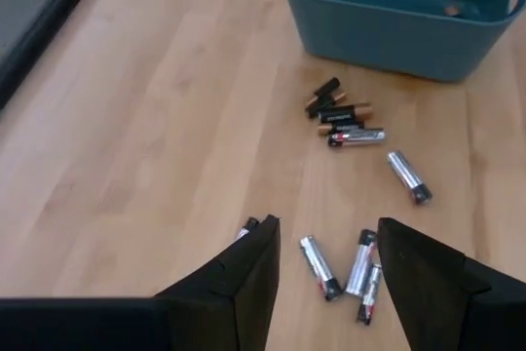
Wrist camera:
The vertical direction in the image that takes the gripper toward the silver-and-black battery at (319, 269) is down.
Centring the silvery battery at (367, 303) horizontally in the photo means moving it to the left.
